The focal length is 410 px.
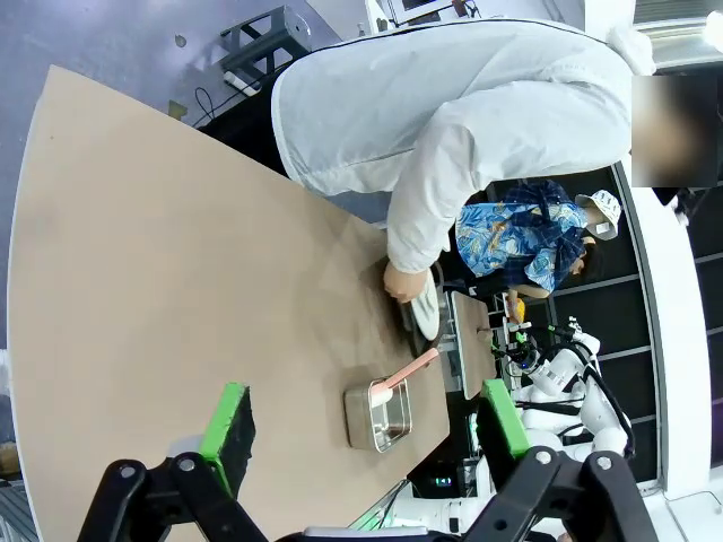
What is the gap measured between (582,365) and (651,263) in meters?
3.38

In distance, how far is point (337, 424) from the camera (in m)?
0.64

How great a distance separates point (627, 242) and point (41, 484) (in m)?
4.92

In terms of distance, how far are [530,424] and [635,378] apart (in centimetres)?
283.9

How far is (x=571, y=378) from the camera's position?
1.26 metres

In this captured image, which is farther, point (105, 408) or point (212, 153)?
point (212, 153)

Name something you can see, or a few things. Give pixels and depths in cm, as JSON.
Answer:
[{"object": "table", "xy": [147, 260], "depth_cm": 38.1}]

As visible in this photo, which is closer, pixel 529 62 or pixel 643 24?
pixel 529 62

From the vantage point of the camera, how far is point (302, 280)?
642mm

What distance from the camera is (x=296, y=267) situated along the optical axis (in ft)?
2.09

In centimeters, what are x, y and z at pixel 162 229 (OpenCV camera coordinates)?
(-21.2, -5.1, 40.5)

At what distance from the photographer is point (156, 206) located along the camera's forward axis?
1.320 ft

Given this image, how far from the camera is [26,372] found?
240 millimetres

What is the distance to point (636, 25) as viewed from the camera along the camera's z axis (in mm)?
3254

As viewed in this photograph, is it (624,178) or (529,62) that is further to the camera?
(624,178)

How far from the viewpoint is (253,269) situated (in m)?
0.54

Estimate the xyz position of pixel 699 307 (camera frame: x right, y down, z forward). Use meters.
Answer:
(3.572, 0.317, 3.262)

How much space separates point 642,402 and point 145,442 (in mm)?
4826
